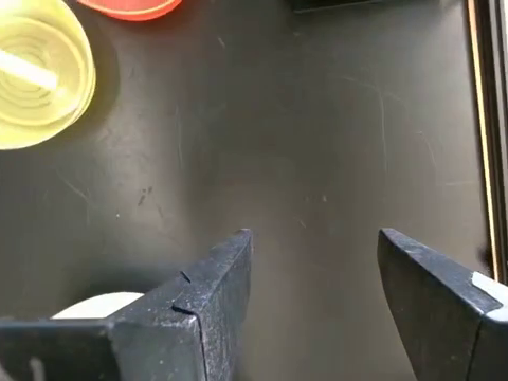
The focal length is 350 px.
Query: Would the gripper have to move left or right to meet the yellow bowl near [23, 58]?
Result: left
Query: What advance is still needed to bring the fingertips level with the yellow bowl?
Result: approx. 18.7 cm
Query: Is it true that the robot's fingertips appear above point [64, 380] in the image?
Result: yes
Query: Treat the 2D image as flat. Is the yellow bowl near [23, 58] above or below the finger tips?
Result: above
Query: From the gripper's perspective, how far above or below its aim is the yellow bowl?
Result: up by 5.8 cm
